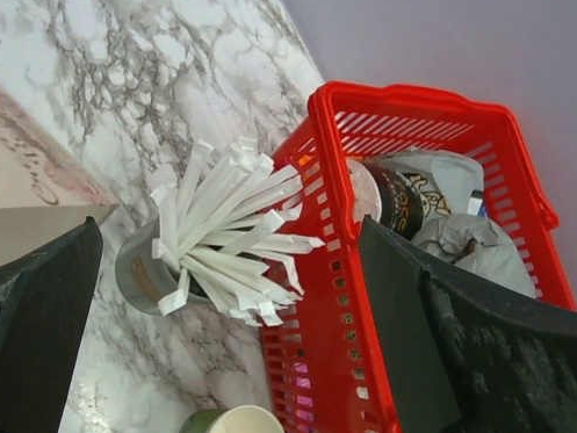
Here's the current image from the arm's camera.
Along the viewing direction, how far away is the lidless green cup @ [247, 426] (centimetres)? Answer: 43
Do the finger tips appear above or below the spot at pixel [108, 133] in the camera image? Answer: below
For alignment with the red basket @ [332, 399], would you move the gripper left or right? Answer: right
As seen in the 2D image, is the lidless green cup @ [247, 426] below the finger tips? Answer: yes
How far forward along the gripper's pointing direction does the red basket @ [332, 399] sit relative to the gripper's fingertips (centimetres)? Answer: 3
